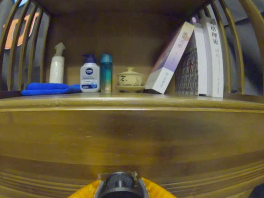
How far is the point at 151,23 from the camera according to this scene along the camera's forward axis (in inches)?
21.47

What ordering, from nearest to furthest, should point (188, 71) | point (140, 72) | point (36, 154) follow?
point (36, 154) → point (188, 71) → point (140, 72)

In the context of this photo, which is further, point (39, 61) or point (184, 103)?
point (39, 61)

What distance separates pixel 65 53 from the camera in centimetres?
52.5

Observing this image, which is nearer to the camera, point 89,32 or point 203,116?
point 203,116

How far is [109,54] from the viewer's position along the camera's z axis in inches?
20.15

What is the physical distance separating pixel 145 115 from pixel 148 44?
1.613ft

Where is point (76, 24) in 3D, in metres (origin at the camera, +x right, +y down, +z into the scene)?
(-0.213, -0.357, 0.519)

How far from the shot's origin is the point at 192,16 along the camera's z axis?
1.568ft

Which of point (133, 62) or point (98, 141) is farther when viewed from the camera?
point (133, 62)

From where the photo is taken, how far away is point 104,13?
0.526 metres

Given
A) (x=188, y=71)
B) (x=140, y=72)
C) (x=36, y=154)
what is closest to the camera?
(x=36, y=154)

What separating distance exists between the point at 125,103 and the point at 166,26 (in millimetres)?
562

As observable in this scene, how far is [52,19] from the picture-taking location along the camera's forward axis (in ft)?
1.632

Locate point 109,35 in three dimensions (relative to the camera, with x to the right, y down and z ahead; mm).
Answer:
(-81, -282, 537)

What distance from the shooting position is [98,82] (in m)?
0.498

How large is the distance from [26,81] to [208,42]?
0.561 m

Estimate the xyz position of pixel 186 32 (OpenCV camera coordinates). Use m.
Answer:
(0.142, -0.205, 0.347)

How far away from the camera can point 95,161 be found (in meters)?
0.133

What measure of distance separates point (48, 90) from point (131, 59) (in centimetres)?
32.2

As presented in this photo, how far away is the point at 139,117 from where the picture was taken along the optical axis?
136 millimetres

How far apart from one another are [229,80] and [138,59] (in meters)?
0.333

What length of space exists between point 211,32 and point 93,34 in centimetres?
41.6
